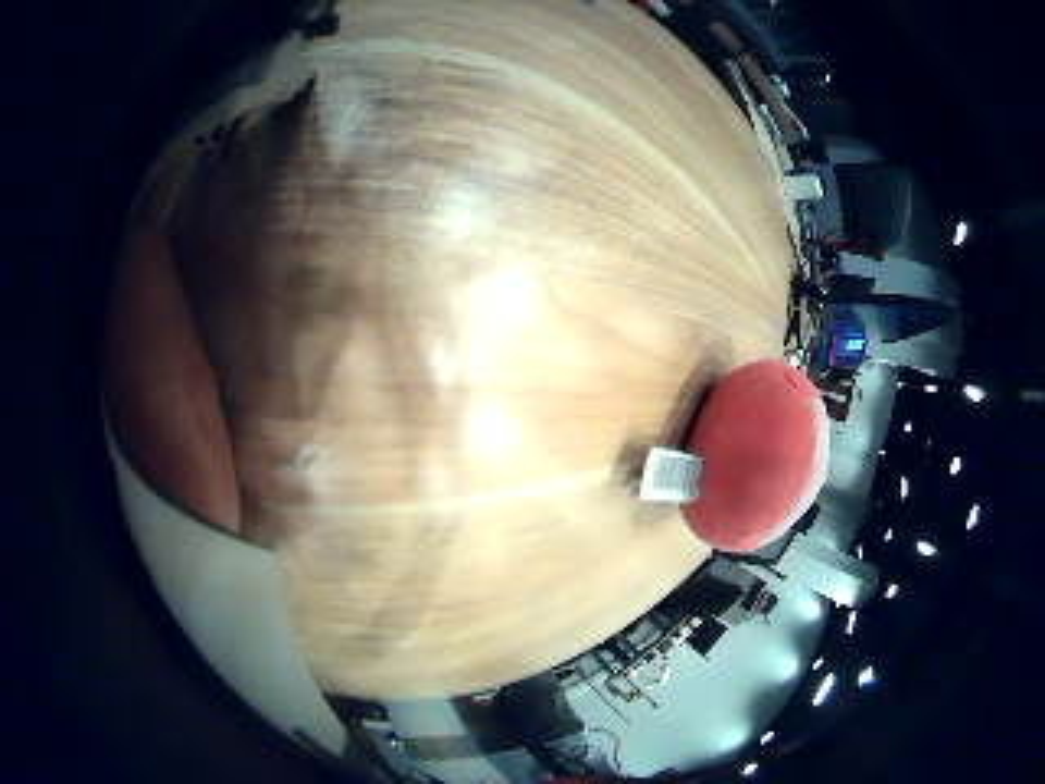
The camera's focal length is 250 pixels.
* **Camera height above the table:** 0.072 m
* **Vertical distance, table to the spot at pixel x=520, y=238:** 0.000 m
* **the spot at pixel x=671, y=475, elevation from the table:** 0.019 m
